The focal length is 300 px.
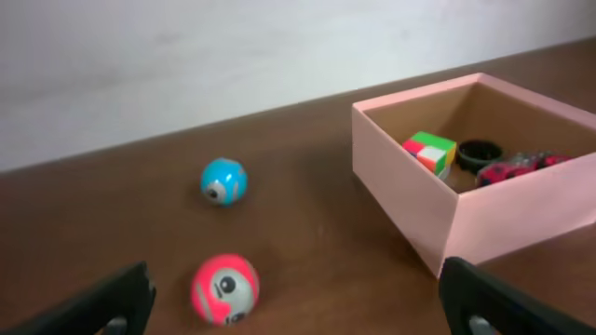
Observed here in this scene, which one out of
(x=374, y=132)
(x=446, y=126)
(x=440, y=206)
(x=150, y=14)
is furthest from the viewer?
(x=150, y=14)

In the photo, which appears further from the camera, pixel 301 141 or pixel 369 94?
pixel 369 94

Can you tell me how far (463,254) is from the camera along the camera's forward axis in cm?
27.0

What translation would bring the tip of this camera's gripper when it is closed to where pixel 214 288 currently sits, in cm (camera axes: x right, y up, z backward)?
(-6.6, -6.1, -14.3)

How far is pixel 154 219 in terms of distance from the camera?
39.7 cm

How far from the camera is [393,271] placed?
0.292m

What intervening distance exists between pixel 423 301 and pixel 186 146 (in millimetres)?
449

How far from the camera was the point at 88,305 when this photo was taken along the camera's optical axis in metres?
0.067

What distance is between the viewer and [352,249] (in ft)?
1.047

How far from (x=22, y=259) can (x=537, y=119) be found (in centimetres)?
63.1

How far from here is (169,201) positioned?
16.64 inches

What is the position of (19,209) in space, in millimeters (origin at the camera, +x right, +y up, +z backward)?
(-421, -63, -449)

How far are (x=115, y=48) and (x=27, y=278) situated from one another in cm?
36.5

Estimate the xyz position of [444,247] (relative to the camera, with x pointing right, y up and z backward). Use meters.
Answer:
(0.123, -0.067, -0.255)

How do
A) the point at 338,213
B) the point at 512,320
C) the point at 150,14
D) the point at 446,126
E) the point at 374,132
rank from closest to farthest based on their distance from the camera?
the point at 512,320 → the point at 374,132 → the point at 338,213 → the point at 446,126 → the point at 150,14

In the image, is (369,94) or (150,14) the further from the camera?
(369,94)

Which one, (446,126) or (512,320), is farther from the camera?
(446,126)

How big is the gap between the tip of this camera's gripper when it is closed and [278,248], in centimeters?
24.4

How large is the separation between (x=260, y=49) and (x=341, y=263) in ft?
1.405

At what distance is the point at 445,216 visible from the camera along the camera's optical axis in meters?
0.242

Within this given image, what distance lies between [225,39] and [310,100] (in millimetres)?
207

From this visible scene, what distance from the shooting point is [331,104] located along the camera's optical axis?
614 mm

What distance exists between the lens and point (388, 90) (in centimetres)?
63.6

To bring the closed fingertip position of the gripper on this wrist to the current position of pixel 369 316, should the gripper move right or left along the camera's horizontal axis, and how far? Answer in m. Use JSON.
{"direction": "right", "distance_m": 0.061}

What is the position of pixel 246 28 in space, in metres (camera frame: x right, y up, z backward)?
(-0.095, 0.251, -0.541)

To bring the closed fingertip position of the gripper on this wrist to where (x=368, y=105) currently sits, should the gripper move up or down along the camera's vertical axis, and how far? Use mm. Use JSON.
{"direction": "up", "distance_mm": 111}

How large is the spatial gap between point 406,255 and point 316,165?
192mm
